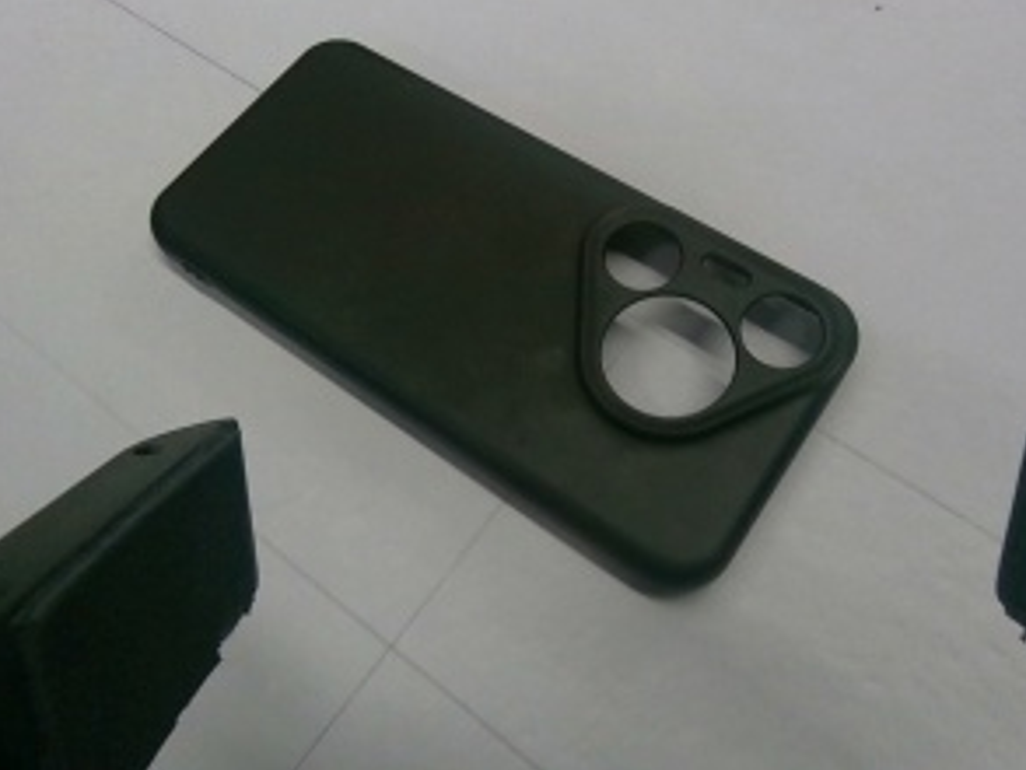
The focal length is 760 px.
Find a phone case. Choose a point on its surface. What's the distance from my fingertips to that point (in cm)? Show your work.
Where the fingertips would meet: at (612, 453), depth ≈ 11.2 cm
Phone case: at (481, 379), depth ≈ 16.9 cm
Ahead = object depth - fingertip depth = 16.9 - 11.2 = 5.7 cm
Right of the fingertips ≈ -2.4 cm
Down from the fingertips ≈ -1.3 cm
Distance = sqrt(ahead^2 + right^2 + down^2) = sqrt(5.7^2 + (-2.4)^2 + (-1.3)^2) = 6.3 cm
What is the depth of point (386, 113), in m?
0.20
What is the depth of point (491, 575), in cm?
16.3
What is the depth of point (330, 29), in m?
0.22
